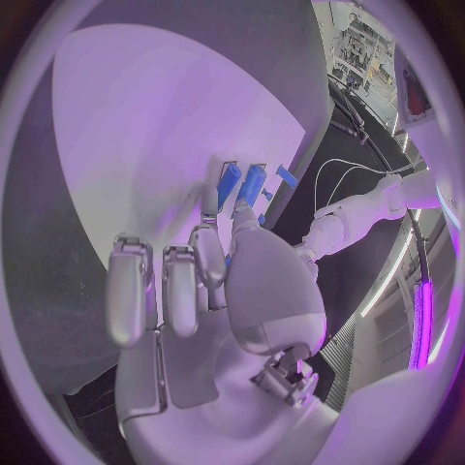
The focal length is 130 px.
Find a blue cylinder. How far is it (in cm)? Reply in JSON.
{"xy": [251, 188], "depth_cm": 14.7}
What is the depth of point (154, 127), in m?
0.06
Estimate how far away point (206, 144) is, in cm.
9.9
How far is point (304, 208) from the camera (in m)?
0.71
